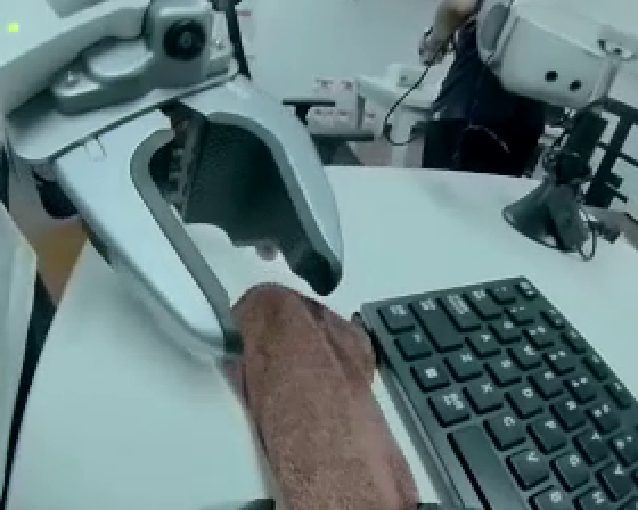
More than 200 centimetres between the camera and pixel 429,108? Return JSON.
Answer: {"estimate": false}
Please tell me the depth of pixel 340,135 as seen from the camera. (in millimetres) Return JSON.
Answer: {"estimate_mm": 1153}
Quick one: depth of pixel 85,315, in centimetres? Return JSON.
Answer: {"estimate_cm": 19.9}
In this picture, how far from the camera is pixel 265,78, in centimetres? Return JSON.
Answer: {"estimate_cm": 333.0}
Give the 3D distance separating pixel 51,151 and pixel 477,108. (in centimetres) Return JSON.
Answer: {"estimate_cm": 105.0}
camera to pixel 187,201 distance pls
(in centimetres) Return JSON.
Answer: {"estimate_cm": 18.1}
